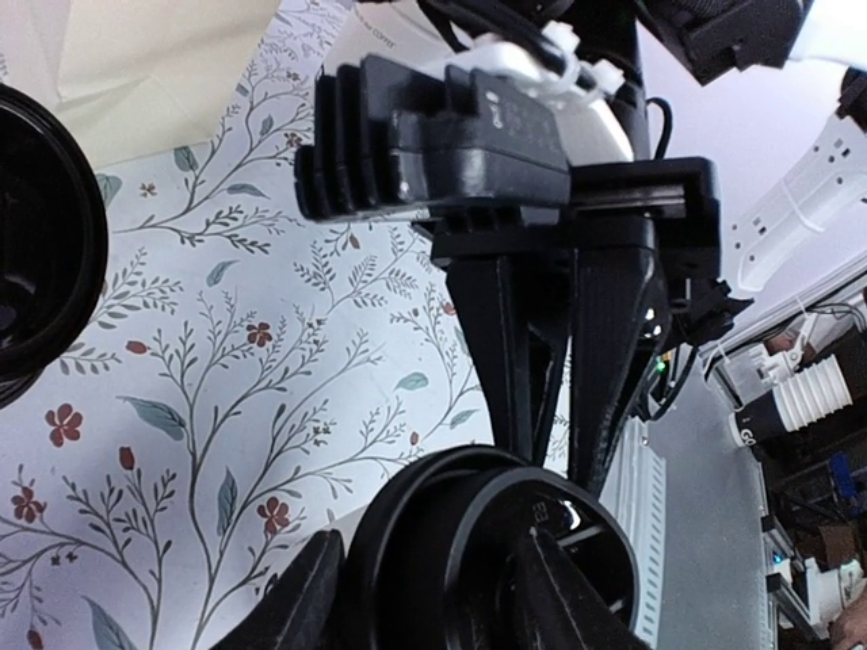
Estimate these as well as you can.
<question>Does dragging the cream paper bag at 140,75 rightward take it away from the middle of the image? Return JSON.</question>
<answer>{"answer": "no"}</answer>
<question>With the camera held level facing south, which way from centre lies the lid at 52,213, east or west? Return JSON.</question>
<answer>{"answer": "east"}</answer>
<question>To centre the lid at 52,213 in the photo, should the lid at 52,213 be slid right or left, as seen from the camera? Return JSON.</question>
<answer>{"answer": "right"}</answer>
